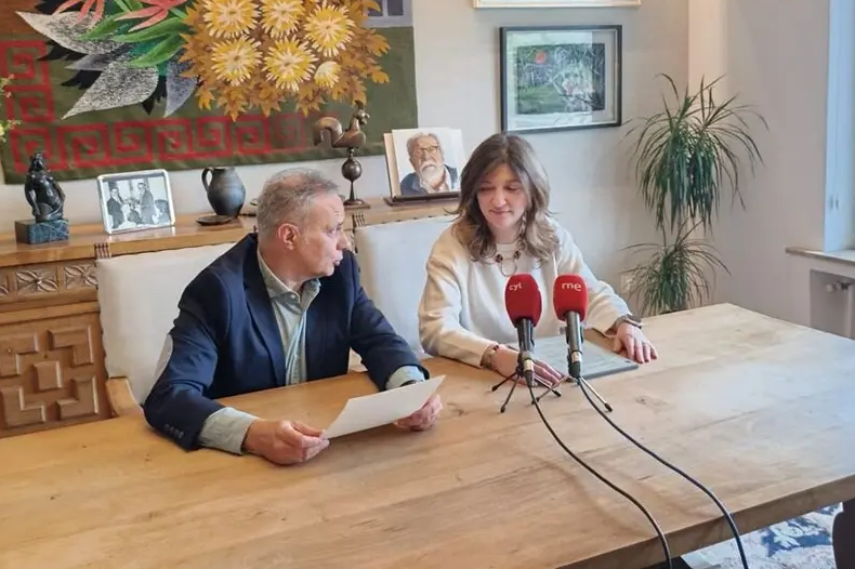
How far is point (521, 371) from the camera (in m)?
1.434
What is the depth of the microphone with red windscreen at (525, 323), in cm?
142.9
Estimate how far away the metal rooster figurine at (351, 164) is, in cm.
302.0
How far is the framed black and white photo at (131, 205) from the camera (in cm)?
278.7
